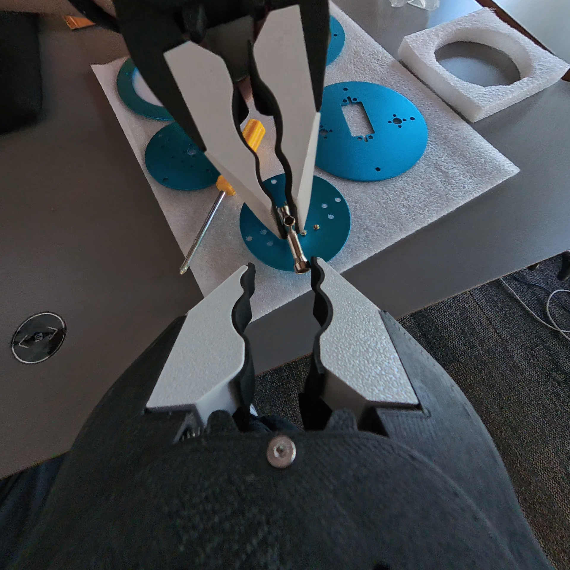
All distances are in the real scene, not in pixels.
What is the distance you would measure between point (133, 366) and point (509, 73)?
0.409 metres

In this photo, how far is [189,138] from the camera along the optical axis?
21.4 centimetres

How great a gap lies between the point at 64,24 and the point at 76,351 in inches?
14.85

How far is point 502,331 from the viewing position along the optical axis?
0.852 m

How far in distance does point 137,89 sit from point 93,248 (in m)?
0.173

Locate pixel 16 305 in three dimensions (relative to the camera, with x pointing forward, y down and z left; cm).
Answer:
(17.0, 1.5, 19.2)

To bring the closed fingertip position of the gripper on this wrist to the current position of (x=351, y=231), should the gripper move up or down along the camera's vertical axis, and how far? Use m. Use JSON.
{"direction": "up", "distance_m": 0.028}

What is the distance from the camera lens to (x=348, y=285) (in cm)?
11.1

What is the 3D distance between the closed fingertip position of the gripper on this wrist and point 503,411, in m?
1.029

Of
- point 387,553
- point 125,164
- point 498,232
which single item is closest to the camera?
point 387,553

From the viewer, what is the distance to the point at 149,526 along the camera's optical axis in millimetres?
41

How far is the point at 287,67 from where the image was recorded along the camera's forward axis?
114 mm

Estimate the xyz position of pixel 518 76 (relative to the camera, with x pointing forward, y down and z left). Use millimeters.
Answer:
(247, -215, -241)

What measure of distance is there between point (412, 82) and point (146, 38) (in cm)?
24.9

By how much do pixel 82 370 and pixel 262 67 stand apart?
0.205 meters

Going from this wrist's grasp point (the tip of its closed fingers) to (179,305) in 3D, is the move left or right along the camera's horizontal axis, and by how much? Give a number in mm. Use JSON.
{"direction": "left", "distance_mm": 74}

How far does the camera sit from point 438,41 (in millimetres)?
250

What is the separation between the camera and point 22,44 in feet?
0.785

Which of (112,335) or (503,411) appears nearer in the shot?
(112,335)

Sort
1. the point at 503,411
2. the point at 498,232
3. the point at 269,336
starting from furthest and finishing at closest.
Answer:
1. the point at 503,411
2. the point at 498,232
3. the point at 269,336

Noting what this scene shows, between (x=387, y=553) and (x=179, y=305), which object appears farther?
(x=179, y=305)

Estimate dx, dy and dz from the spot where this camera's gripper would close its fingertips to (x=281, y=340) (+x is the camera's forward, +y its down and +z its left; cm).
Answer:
(1.0, 5.1, 0.1)

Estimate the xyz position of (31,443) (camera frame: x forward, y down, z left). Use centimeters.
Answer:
(14.4, 9.5, 15.2)

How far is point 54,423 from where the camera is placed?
0.482 ft

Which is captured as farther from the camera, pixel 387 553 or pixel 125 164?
pixel 125 164

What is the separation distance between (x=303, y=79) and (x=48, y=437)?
0.246 meters

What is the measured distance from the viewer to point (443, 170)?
0.673ft
